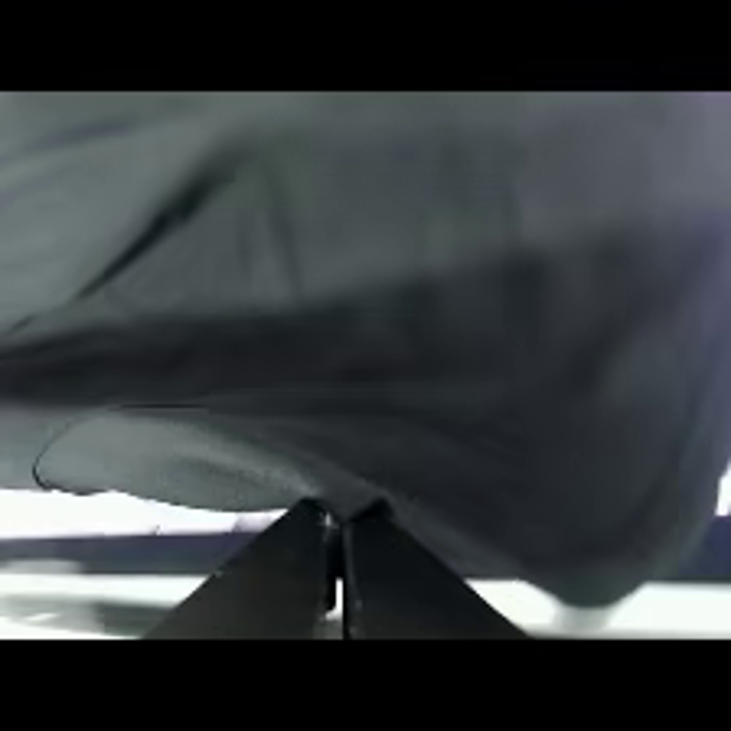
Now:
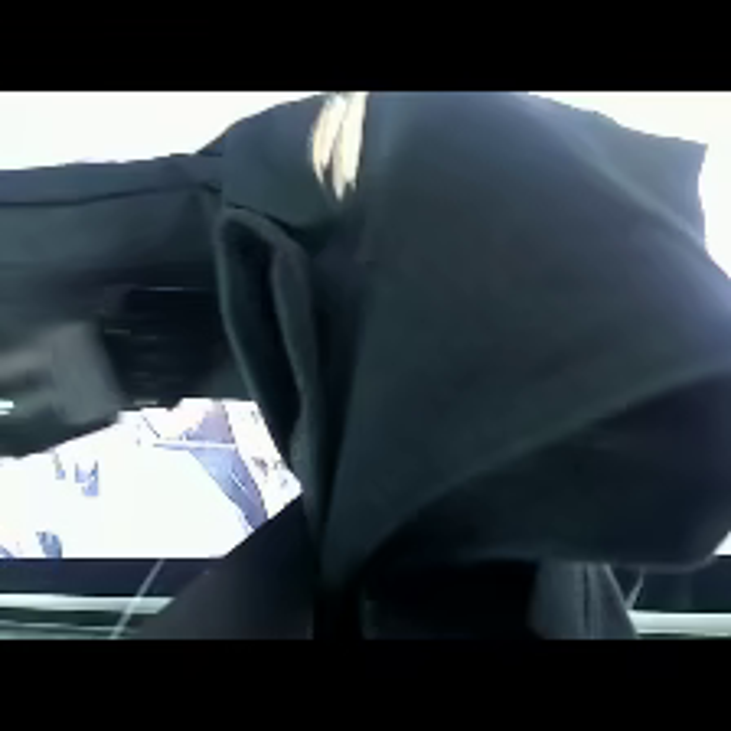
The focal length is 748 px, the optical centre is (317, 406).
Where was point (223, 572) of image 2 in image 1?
on the gripper
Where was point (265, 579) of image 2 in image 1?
on the gripper
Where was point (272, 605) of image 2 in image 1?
on the gripper
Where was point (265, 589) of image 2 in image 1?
on the gripper
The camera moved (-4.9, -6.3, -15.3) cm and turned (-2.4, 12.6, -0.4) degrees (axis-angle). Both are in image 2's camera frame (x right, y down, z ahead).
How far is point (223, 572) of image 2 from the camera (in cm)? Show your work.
Same point in image 1: it moves with the camera, so can't triangulate
Depth by eye ≈ 11.7 cm
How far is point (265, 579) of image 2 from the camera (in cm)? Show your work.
Same point in image 1: it moves with the camera, so can't triangulate
Depth by eye ≈ 11.5 cm
